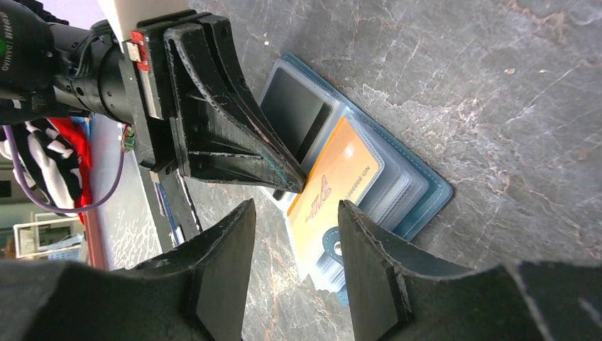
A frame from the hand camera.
From the lens, the surface at x=129, y=267 is about twenty-two inches away.
Looking at the surface at x=409, y=197 and the surface at x=103, y=279, what sits nearer the lens is the surface at x=103, y=279.
The distance from the camera to the surface at x=261, y=294 is eleven inches.
In this photo, of the surface at x=214, y=210 and the surface at x=567, y=111, the one closer to the camera is the surface at x=567, y=111.
Relative to the camera, the surface at x=69, y=46 sits at a depth of eight inches.
The Euclidean distance from the surface at x=103, y=279 to the surface at x=129, y=267 measures twenty-four inches.
